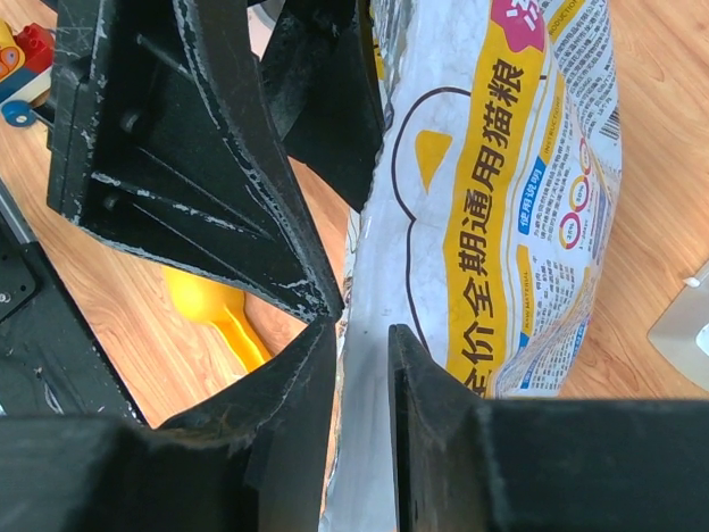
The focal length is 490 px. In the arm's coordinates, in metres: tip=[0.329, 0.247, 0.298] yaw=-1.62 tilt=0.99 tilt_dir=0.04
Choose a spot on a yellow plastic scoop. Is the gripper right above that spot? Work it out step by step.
Yellow plastic scoop: pixel (208, 301)
Going straight down, the gripper lands at: (421, 323)
Offset right in the image: about -0.183 m
Offset up in the image: about 0.020 m
Image right, in the arm's axes = (cos(yaw), sin(yaw)) = (cos(-1.62), sin(-1.62)) = (-0.049, -0.999)
Image up, in the arm's axes = (-sin(yaw), cos(yaw)) = (0.999, -0.049)
Move = offset right * image right + offset up * image up = -0.183 * (-0.049, -0.999) + 0.020 * (0.999, -0.049) = (0.029, 0.182) m
Goal = tip + move = (0.329, 0.247) + (0.029, 0.182) = (0.358, 0.429) m
Distance to move = sqrt(0.029^2 + 0.182^2) = 0.184 m
Lined up (within 0.02 m)? 0.184 >= 0.02, so no
